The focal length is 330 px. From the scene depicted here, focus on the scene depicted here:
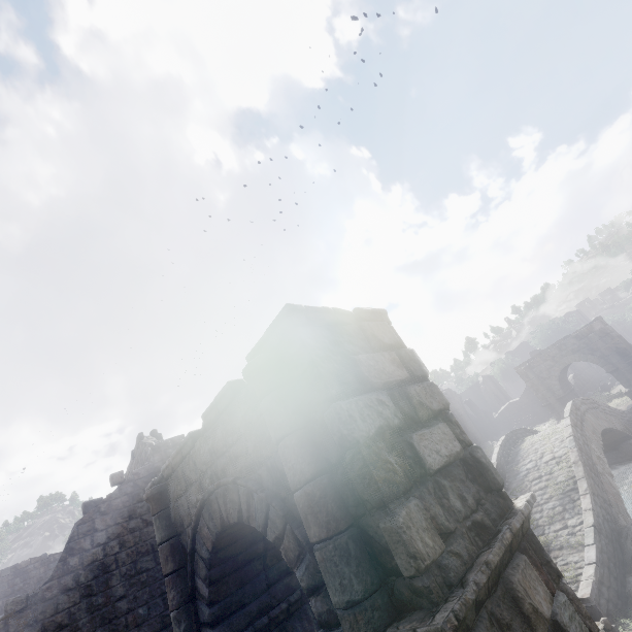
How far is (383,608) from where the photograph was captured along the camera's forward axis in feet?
11.4

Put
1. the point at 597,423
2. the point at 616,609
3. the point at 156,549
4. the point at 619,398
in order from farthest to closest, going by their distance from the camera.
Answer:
1. the point at 619,398
2. the point at 597,423
3. the point at 156,549
4. the point at 616,609

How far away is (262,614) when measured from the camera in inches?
272

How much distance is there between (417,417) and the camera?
16.2 feet

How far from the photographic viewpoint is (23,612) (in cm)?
911

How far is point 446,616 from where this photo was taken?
292cm

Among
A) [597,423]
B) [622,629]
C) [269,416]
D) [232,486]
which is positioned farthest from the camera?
[597,423]

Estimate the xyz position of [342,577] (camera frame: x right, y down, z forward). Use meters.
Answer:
(0.30, 2.89, 3.62)

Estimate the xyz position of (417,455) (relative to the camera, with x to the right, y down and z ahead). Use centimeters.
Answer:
(134, 187, 435)

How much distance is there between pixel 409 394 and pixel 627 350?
2923cm

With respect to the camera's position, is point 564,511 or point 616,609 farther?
point 564,511

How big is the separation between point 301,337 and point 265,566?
601cm

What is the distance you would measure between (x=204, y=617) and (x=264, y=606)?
1.22 meters

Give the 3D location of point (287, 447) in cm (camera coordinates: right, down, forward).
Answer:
(-38, 176, 435)

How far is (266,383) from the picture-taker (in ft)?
15.6

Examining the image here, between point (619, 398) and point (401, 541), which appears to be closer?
point (401, 541)

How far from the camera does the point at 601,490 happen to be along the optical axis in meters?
11.4

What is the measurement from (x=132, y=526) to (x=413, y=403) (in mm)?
11540

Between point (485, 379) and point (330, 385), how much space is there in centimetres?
5245

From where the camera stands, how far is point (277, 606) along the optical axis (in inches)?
278

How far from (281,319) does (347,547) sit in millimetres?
2921

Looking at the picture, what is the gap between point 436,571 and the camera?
11.2ft
